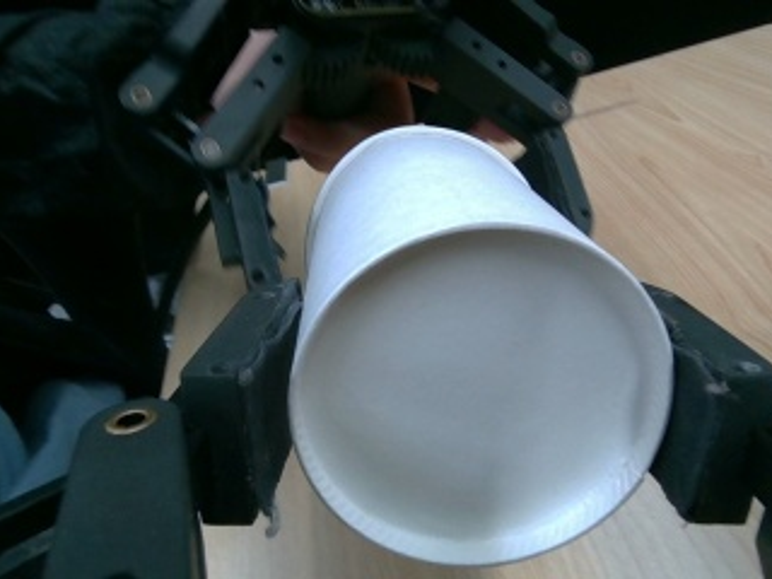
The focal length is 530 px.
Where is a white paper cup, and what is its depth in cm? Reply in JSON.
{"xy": [481, 370], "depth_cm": 7.5}
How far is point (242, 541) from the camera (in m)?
0.23
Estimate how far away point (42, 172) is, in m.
0.31
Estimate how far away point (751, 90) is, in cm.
42.7
